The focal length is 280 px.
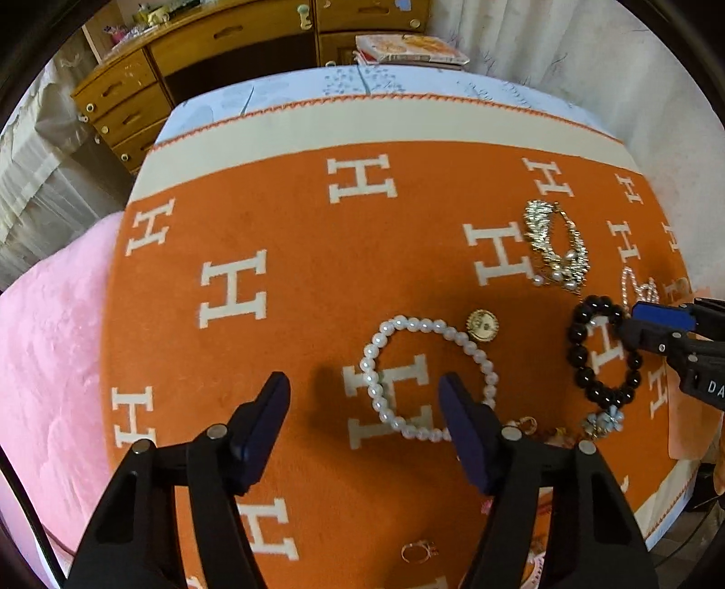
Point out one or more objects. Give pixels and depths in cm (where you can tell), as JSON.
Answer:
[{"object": "ring", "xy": [418, 552]}, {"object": "white pearl bracelet", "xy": [421, 357]}, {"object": "orange blanket", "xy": [316, 236], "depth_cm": 16.8}, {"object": "pink blanket", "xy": [45, 362]}, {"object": "curtain", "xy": [589, 59]}]

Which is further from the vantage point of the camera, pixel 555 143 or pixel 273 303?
pixel 555 143

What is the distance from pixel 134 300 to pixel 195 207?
8.4cm

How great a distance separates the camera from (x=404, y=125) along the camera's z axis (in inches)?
7.92

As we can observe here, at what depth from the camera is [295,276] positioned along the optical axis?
160mm

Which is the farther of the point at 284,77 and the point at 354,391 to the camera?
the point at 284,77

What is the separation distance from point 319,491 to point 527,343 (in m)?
0.149

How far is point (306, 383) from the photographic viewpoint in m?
0.143

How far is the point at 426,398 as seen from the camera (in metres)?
0.142

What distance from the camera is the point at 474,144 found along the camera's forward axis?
7.79 inches

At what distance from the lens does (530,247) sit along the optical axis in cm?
16.9

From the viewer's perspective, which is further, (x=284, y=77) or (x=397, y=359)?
(x=284, y=77)

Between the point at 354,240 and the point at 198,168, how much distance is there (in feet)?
0.517

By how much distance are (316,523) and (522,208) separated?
255 millimetres

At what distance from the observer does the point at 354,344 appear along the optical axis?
0.150 m

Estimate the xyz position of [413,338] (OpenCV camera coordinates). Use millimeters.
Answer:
(29, 17, 151)

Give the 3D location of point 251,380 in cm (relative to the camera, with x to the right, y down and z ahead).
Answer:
(-6.1, 4.1, 14.3)

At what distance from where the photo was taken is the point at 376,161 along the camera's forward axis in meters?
0.187
